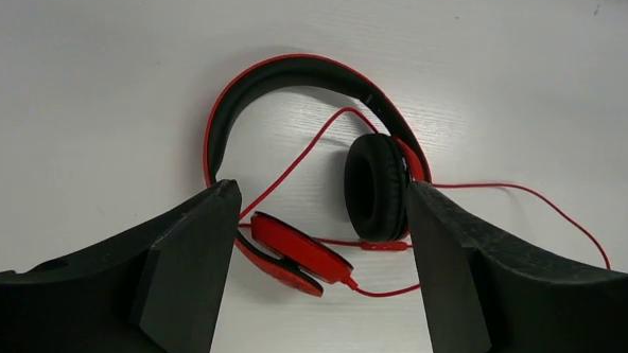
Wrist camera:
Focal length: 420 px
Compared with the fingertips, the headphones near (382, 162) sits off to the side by 4 centimeters to the right.
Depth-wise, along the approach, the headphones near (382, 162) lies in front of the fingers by 10 centimeters.
